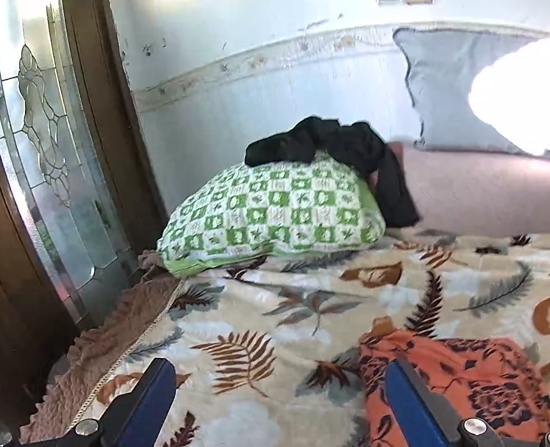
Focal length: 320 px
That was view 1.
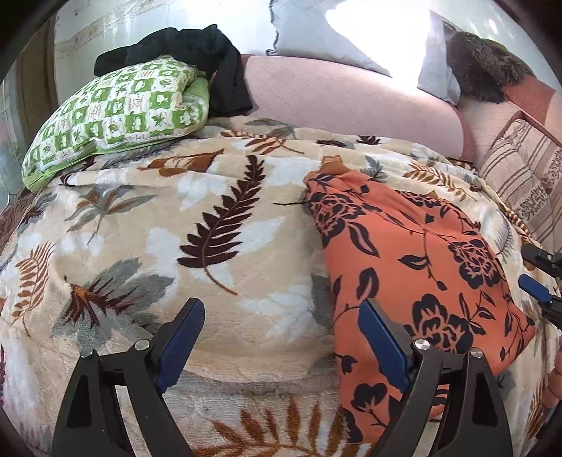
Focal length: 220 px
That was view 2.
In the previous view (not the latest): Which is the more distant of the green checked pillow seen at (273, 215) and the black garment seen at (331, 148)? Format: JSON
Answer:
{"value": "black garment"}
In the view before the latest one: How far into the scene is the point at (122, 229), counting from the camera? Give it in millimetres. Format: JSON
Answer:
{"value_mm": 1088}
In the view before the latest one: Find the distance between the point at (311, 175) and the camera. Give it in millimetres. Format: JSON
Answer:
{"value_mm": 703}
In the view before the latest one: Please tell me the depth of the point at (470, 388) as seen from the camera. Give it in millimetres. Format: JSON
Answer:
{"value_mm": 272}
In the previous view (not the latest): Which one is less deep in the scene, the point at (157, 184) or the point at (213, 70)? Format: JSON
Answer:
{"value": "point at (213, 70)"}
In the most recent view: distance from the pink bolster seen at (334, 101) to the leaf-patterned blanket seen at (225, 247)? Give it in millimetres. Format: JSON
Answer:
{"value_mm": 399}
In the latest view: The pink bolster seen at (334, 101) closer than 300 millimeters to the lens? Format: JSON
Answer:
{"value": false}
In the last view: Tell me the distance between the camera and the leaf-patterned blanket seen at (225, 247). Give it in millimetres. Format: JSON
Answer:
{"value_mm": 213}
